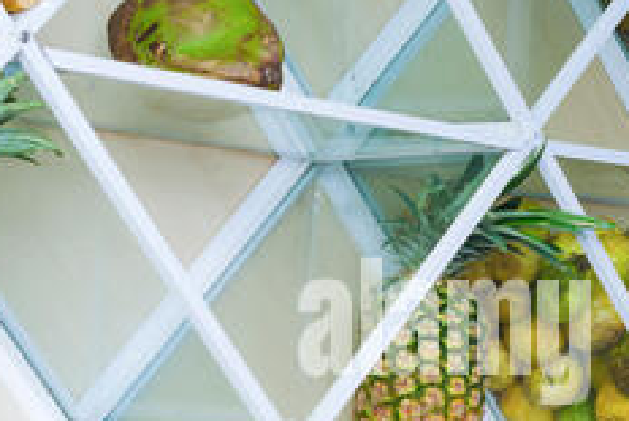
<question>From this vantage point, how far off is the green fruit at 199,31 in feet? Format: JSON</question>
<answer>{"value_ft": 6.0}</answer>
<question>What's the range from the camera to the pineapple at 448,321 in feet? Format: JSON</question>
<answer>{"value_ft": 6.4}</answer>
